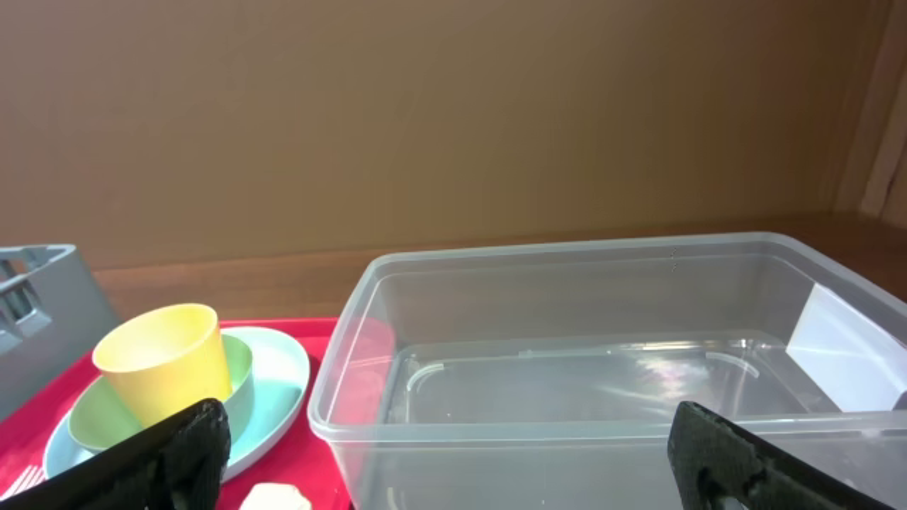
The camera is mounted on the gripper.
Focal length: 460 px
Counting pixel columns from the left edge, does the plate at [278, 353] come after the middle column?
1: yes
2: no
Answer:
2
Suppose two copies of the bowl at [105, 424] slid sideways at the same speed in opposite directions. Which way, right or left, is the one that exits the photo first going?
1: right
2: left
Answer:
2
